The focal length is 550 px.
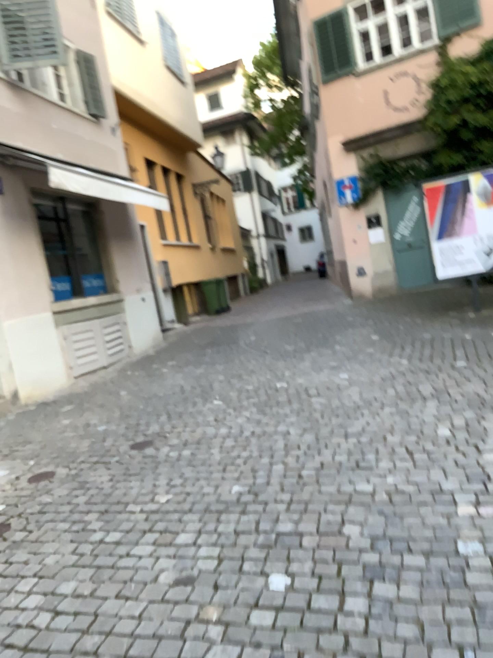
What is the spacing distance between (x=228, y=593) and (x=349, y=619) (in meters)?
0.51

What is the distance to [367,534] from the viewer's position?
2.57 metres

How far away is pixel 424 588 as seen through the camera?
7.05 feet

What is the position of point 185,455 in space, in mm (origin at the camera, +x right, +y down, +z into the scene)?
(-431, 950, 3955)

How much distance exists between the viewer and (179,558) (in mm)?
2576

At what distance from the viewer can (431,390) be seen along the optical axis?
456 centimetres

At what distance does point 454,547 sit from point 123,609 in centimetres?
143

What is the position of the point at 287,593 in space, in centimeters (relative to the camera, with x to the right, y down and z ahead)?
(17, 108, 221)

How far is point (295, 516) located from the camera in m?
2.83

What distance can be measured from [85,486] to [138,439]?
0.84 meters

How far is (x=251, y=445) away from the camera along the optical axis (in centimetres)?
399

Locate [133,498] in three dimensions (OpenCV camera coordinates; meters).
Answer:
(-0.67, 1.06, 3.32)

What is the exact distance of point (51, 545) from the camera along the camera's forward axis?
9.50ft

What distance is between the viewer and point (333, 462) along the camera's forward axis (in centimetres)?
346

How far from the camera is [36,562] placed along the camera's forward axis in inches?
108
